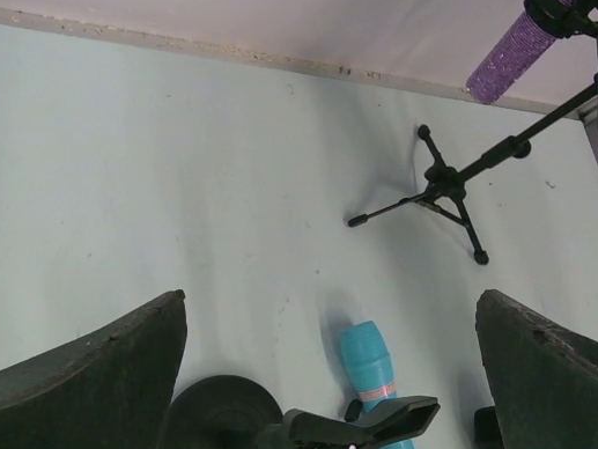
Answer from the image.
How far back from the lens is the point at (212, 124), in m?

Its depth is about 0.532 m.

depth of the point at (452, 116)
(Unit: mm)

Depth: 704 mm.

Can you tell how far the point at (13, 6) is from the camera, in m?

It's roughly 0.490 m from the lens.

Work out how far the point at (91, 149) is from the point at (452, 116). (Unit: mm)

Best guess: 480 mm.

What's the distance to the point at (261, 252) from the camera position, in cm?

The camera is 50.1 cm from the point at (261, 252).

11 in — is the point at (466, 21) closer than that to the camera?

No.

